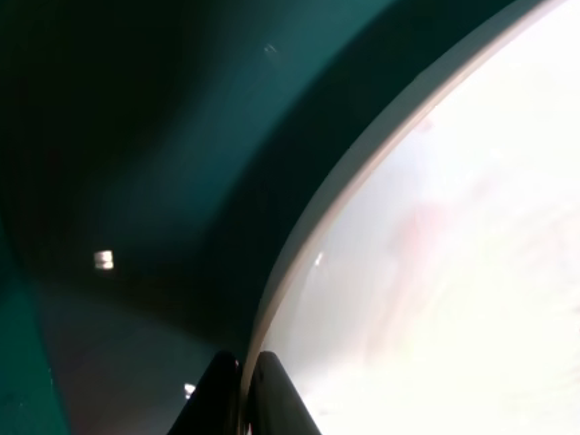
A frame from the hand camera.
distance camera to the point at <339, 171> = 9 cm.
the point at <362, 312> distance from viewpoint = 11 cm.
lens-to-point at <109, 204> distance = 8 cm.
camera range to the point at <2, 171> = 7 cm.
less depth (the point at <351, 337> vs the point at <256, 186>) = The point at <256, 186>.
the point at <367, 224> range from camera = 10 cm.
